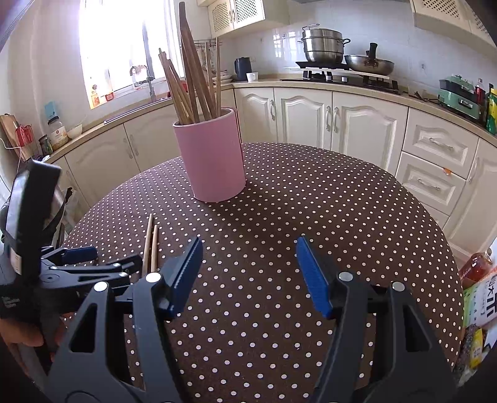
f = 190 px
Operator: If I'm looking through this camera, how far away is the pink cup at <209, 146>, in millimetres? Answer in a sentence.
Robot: The camera is separated from the pink cup at <209, 146> by 213 mm.
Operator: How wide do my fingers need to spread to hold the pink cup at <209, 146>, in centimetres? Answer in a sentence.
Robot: To fit around the pink cup at <209, 146>, the fingers should spread 7.7 cm.
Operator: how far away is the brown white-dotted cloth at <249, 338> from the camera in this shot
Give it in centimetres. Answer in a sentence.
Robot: Relative to the camera, the brown white-dotted cloth at <249, 338> sits at a depth of 11.3 cm.
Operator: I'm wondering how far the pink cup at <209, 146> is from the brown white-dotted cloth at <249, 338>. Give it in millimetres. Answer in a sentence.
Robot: The Euclidean distance from the brown white-dotted cloth at <249, 338> to the pink cup at <209, 146> measures 196 mm.
